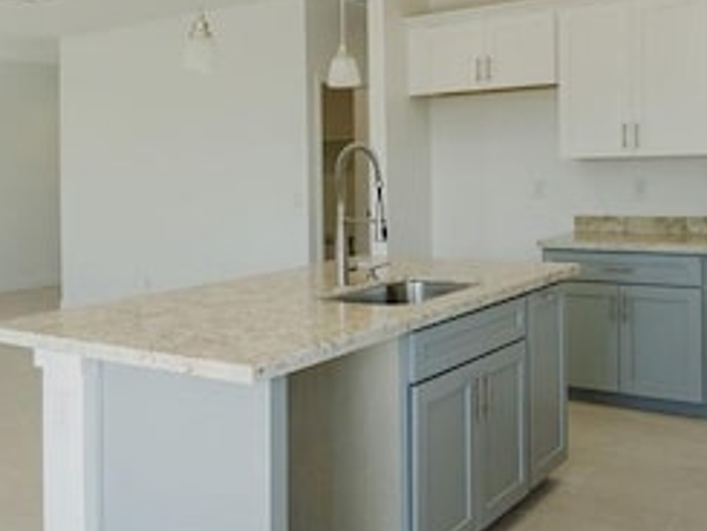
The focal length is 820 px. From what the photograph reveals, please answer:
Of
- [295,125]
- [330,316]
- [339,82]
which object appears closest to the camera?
[330,316]

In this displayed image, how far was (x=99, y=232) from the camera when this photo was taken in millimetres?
7741

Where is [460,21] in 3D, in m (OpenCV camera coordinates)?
(0.66, -1.58, 5.24)

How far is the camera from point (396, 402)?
2.63m

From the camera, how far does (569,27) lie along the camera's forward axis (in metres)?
4.96

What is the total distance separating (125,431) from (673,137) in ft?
11.9

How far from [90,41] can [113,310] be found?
582 centimetres

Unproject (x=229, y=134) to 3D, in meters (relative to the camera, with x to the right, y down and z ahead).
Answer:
(-1.07, -1.13, 6.78)

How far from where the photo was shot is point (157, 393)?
7.28ft

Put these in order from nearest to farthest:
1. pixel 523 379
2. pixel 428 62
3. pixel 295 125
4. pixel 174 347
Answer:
pixel 174 347
pixel 523 379
pixel 428 62
pixel 295 125

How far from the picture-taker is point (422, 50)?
5387mm

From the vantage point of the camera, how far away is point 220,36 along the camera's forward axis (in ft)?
22.0

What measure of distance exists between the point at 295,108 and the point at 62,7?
6.94 feet

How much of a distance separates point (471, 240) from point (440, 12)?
1.55m

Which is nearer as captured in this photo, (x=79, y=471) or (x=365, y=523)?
(x=79, y=471)

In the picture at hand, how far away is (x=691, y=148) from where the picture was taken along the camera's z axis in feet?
15.5

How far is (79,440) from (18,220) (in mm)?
7635

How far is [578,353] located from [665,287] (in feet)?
2.08

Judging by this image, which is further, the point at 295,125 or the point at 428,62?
the point at 295,125

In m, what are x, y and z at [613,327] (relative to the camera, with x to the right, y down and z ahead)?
(1.41, 0.31, 4.89)

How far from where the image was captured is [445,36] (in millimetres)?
5313

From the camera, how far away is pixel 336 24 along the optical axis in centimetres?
669

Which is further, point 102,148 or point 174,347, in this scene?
point 102,148
